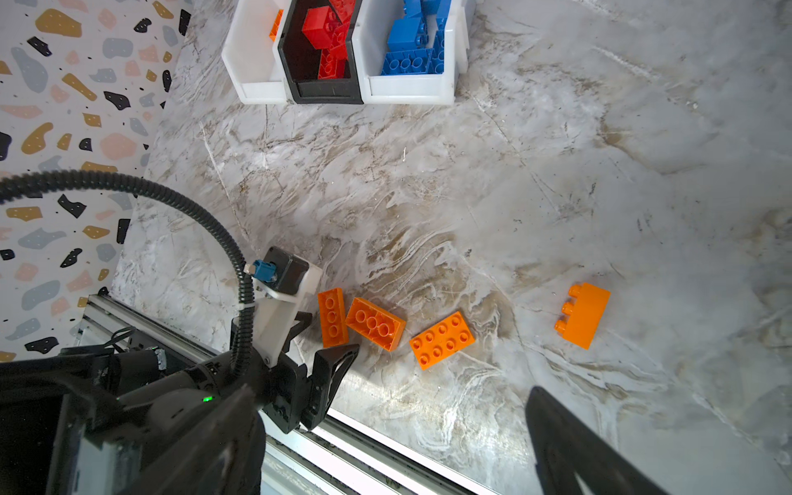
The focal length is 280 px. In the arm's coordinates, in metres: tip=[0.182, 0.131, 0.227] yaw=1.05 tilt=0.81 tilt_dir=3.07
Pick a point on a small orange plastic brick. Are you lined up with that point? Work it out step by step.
Small orange plastic brick: pixel (584, 313)
Where the gripper would land if it went straight down: (475, 346)
Offset right in the image ≈ 0.093 m
Offset up in the image ≈ 0.029 m
Image right, in the arm's axes = (cos(yaw), sin(yaw)) = (cos(1.05), sin(1.05)) = (0.498, 0.867)
Image up, in the arm's axes = (-sin(yaw), cos(yaw)) = (-0.867, 0.498)
Move = offset right · image right + offset up · image up = 0.093 · (0.498, 0.867) + 0.029 · (-0.867, 0.498) = (0.021, 0.095) m
Target = tip + move = (0.182, 0.131) + (0.021, 0.095) = (0.203, 0.226) m
Distance to move = √(0.021² + 0.095²) = 0.097 m
Lined up (within 0.02 m)? 0.097 ≥ 0.02, so no
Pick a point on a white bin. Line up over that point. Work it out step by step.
White bin: pixel (408, 88)
Where the gripper would land if it went straight down: (475, 346)
Offset right in the image ≈ -0.046 m
Offset up in the image ≈ 0.272 m
Image right, in the arm's axes = (cos(yaw), sin(yaw)) = (cos(1.05), sin(1.05)) = (0.498, 0.867)
Image up, in the arm's axes = (-sin(yaw), cos(yaw)) = (-0.867, 0.498)
Move = offset right · image right + offset up · image up = -0.046 · (0.498, 0.867) + 0.272 · (-0.867, 0.498) = (-0.259, 0.096) m
Target = tip + move = (0.182, 0.131) + (-0.259, 0.096) = (-0.077, 0.227) m
Distance to move = √((-0.259)² + 0.096²) = 0.276 m
Lined up before the move (within 0.02 m)? 0.276 ≥ 0.02, so no
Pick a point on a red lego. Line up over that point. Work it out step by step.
Red lego: pixel (320, 24)
Where the gripper would land if it went straight down: (475, 346)
Offset right in the image ≈ -0.161 m
Offset up in the image ≈ 0.389 m
Image right, in the arm's axes = (cos(yaw), sin(yaw)) = (cos(1.05), sin(1.05)) = (0.498, 0.867)
Image up, in the arm's axes = (-sin(yaw), cos(yaw)) = (-0.867, 0.498)
Move = offset right · image right + offset up · image up = -0.161 · (0.498, 0.867) + 0.389 · (-0.867, 0.498) = (-0.417, 0.054) m
Target = tip + move = (0.182, 0.131) + (-0.417, 0.054) = (-0.235, 0.185) m
Distance to move = √((-0.417)² + 0.054²) = 0.420 m
Lined up before the move (within 0.02 m)? 0.420 ≥ 0.02, so no
